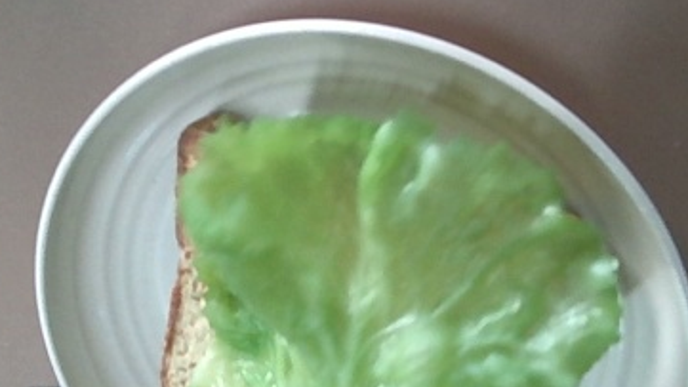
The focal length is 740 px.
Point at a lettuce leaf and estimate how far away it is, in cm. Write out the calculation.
Location: (389, 267)
Endpoints: (197, 369), (615, 340)
Size in the image = √((615 - 197)² + (369 - 340)²) = 419 px
Actual size ≈ 11.8 cm
Distance from the camera = focal length · actual size / size in the image = 740 · 11.8 / 419 = 20.8 cm
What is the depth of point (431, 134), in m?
0.197
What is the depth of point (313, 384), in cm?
20.2
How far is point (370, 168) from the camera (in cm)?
20.0
